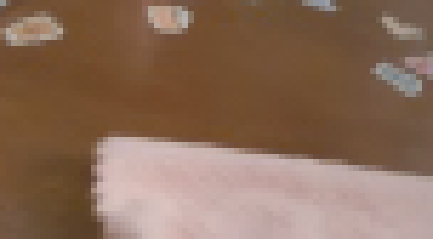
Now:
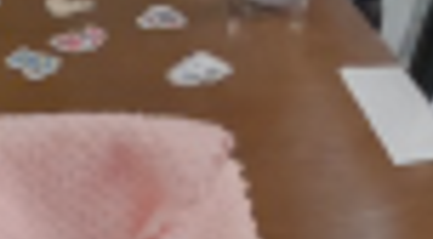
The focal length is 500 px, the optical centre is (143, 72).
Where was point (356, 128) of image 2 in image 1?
out of view
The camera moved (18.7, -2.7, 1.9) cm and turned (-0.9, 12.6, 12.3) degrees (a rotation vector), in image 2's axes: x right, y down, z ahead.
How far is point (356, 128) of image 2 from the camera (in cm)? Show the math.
Match in image 1: out of view, so can't triangulate
Estimated depth: about 30.2 cm
